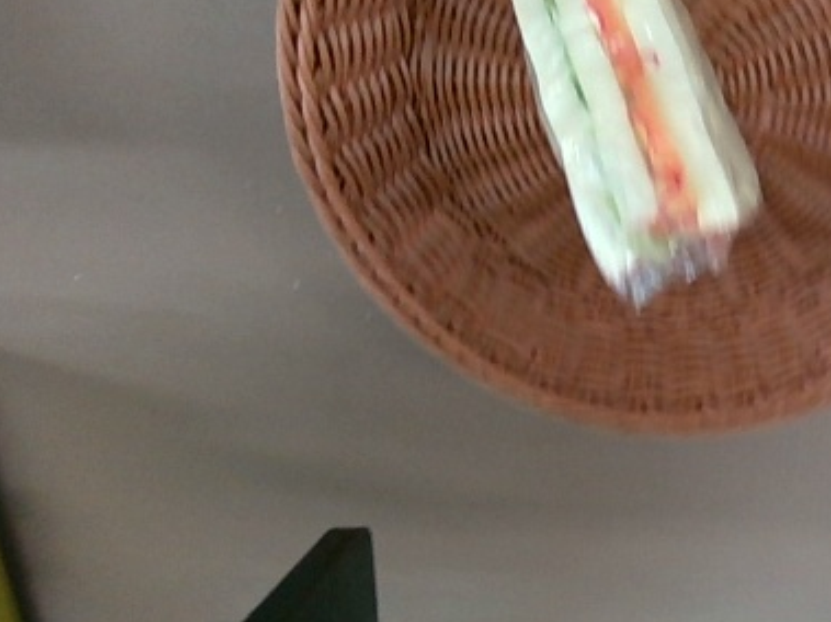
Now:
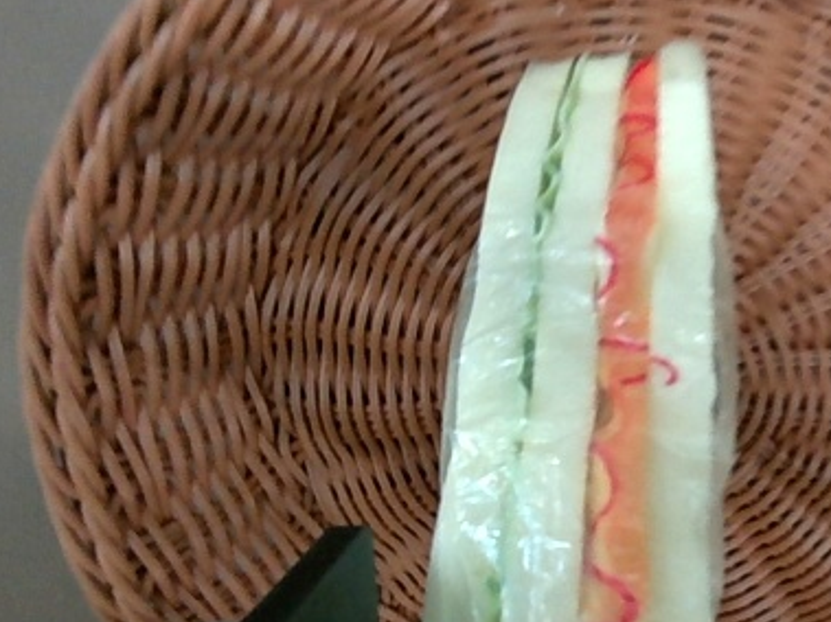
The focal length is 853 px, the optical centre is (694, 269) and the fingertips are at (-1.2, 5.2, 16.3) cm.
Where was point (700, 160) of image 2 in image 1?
out of view
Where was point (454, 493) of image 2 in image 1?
[571, 171]
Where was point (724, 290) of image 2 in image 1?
[666, 0]
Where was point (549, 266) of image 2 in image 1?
[566, 34]
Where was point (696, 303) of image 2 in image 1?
[652, 14]
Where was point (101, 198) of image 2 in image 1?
[320, 124]
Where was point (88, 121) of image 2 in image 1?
[292, 83]
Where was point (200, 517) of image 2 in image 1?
[464, 290]
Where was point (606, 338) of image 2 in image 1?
[612, 56]
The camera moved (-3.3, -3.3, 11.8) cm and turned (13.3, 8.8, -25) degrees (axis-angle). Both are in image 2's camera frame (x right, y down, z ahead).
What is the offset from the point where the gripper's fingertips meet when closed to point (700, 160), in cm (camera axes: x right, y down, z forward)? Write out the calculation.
Match in image 1: out of view, so can't triangulate
Depth ~ 18.4 cm
Right of the camera = (x - centre x) * depth / focal length = (700 - 694) * 18.4 / 853 = 0.1 cm
Down from the camera = (y - centre y) * depth / focal length = (160 - 269) * 18.4 / 853 = -2.4 cm
From the fingertips = (right, down, depth) - fingertips = (0.1, -2.4, 18.4) - (-1.2, 5.2, 16.3) = (1.3, -7.6, 2.1) cm
Between the fingers? no
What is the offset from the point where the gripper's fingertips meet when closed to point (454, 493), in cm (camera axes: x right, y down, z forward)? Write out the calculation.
Match in image 1: (571, 171)
Lens distortion: small
Corrected for the turn = (571, 171) rotated by (-13.3, -8.8, 25) degrees = (450, 291)
Disparity in y = 291 - 493 = -202 px
Pixels from centre = 291 - 269 = 22 px
Depth = (focal length * move down - pixels from centre * move ahead) / disparity = (853 * (-3.3) - 22 * 11.8) / (-202) = (-2814.9 - 259.6) / (-202) = -3074.5 / (-202) = 15.2 cm
Right of the camera = (x - centre x) * depth / focal length = (454 - 694) * 15.2 / 853 = -4.3 cm
Down from the camera = (y - centre y) * depth / focal length = (493 - 269) * 15.2 / 853 = 4.0 cm
From the fingertips = (right, down, depth) - fingertips = (-4.3, 4.0, 15.2) - (-1.2, 5.2, 16.3) = (-3.1, -1.2, -1.1) cm
Between the fingers? maybe
